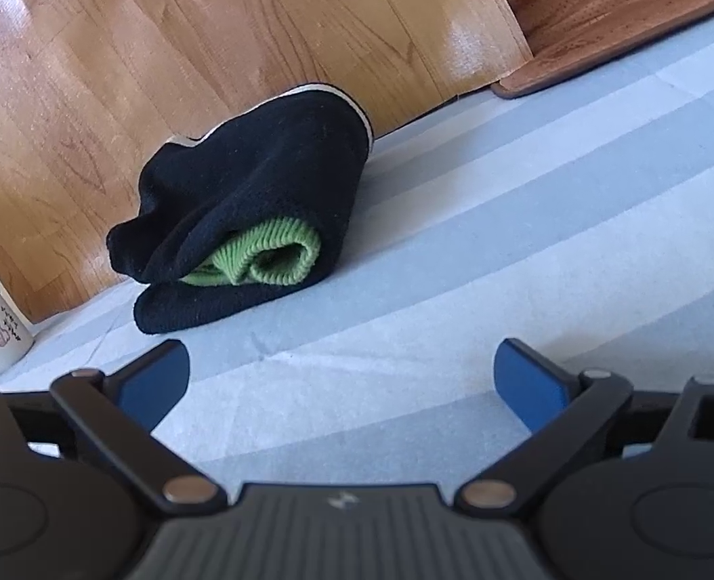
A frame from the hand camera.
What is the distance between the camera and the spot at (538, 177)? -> About 232 millimeters.
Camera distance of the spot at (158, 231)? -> About 316 millimeters.
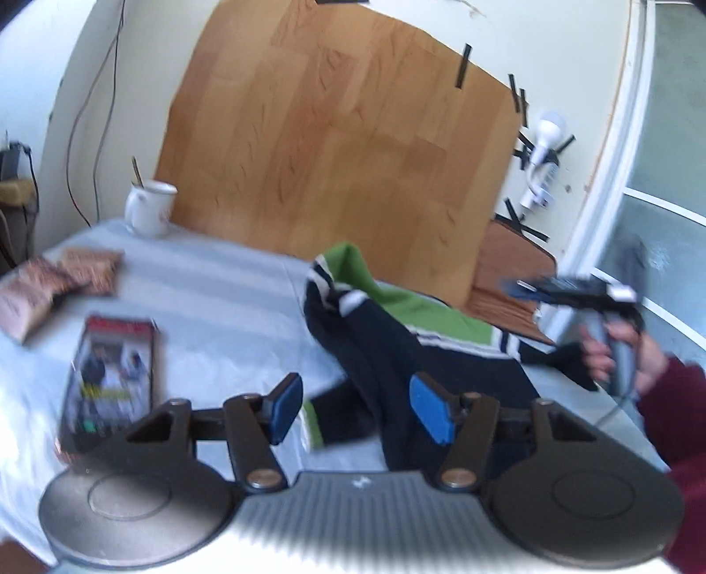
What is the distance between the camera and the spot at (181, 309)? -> About 333 millimeters.
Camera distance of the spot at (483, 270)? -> About 786 millimeters.
